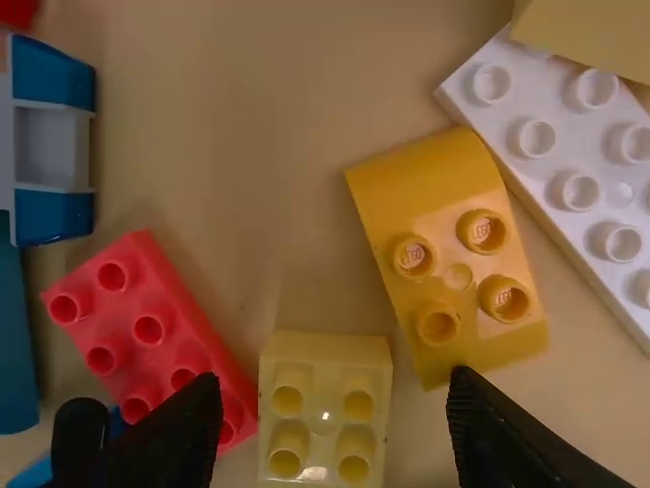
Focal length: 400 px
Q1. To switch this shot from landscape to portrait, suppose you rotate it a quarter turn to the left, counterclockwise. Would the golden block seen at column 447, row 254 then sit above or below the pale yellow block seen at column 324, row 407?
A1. Above.

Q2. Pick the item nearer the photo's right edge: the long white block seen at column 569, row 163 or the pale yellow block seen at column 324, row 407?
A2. The long white block.

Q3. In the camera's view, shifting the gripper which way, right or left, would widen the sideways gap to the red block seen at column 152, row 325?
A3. Right.

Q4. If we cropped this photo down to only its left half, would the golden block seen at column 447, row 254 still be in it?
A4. No.

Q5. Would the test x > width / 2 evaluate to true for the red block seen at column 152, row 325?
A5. No.

